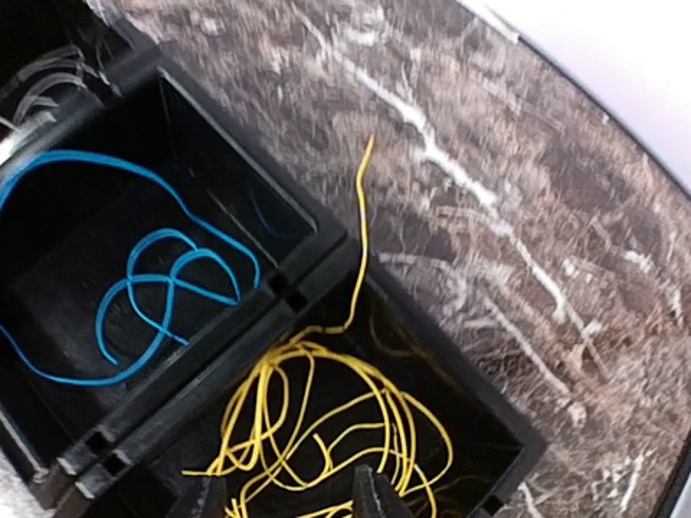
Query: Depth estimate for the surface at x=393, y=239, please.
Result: Approximately 0.281 m.
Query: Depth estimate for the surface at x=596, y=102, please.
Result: Approximately 0.391 m.
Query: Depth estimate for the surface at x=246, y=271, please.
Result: Approximately 0.253 m.
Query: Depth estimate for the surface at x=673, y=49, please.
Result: Approximately 0.300 m.
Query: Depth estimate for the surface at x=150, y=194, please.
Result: Approximately 0.253 m.
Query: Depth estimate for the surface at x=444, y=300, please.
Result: Approximately 0.278 m.
